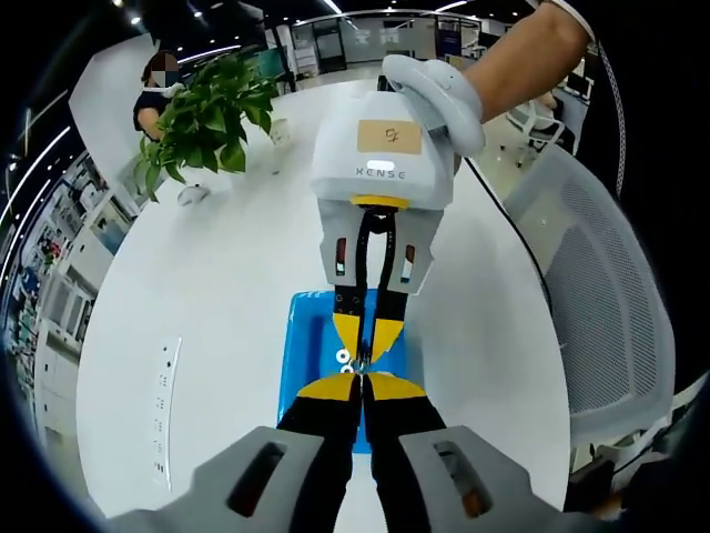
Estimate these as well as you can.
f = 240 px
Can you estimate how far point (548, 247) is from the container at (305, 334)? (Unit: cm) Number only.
40.9
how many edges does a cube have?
A cube has 12 edges.
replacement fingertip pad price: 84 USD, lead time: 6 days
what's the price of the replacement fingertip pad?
84 USD
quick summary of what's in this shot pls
A fisheye view of two grippers with yellow-tipped fingers meeting over a blue tray on a white table, with a person's arm holding the far one, a leafy plant and an office behind.
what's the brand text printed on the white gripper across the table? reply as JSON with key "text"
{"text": "XENSE"}
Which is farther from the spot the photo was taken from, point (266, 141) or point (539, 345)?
point (266, 141)
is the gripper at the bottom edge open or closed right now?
It's closed or very nearly so, with its fingertips together.
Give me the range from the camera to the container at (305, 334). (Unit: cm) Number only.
26.7
